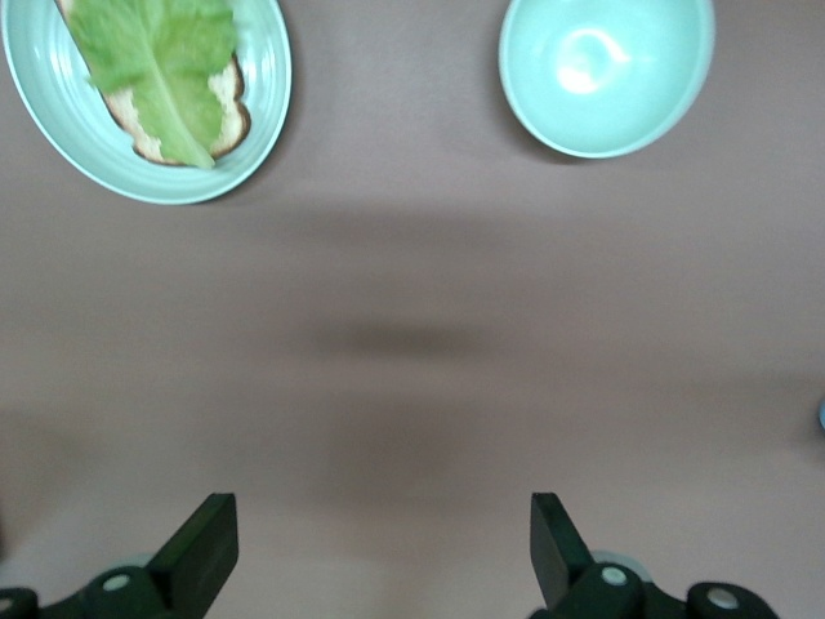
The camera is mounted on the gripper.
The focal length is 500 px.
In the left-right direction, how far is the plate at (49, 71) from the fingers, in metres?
Left by 0.260 metres

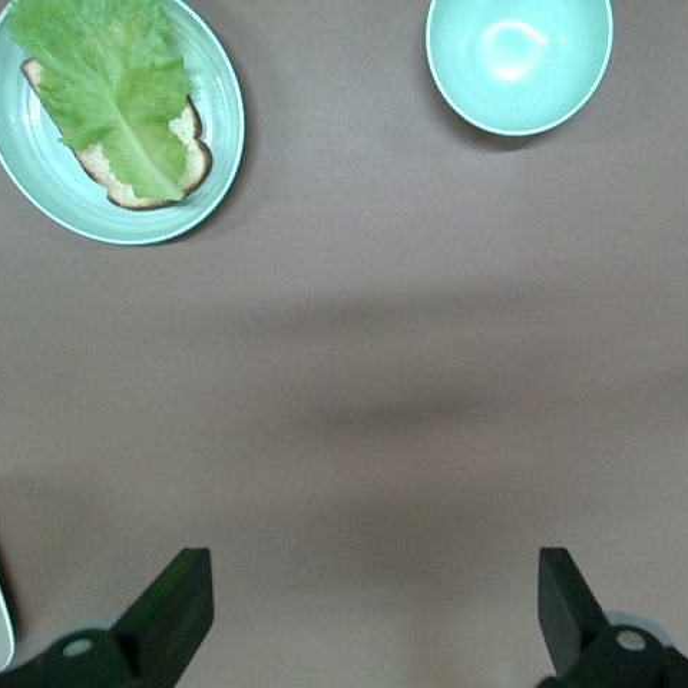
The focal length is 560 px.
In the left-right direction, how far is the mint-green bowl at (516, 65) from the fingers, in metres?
Right by 0.094 metres

